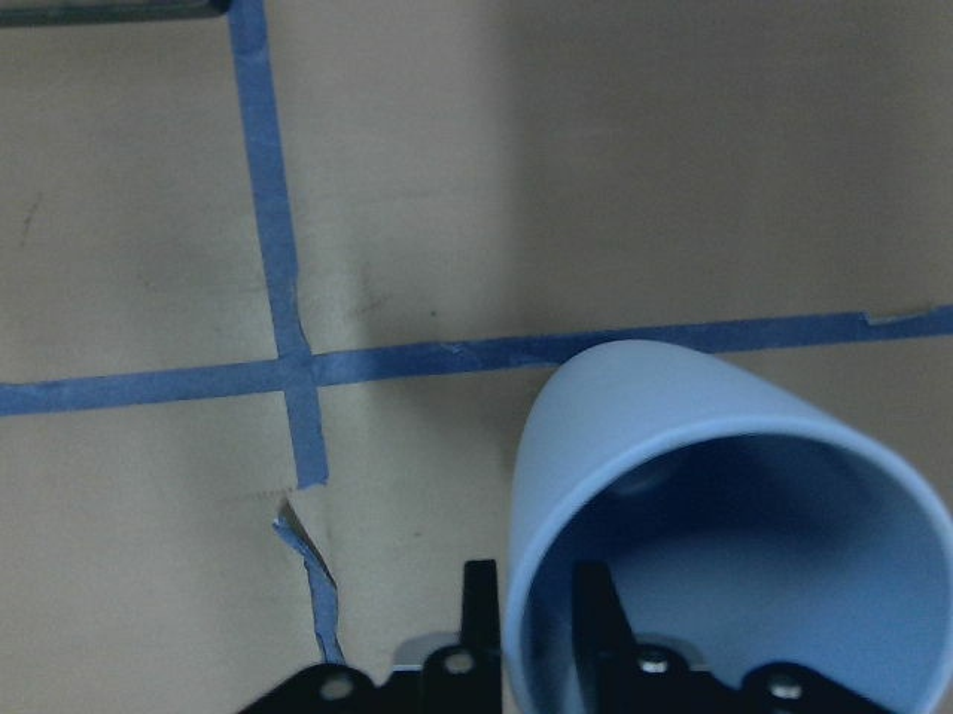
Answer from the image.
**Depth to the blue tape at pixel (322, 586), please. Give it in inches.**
8.9 inches.

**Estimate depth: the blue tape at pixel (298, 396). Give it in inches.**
8.3 inches.

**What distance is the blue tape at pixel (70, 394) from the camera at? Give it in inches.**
8.2 inches.

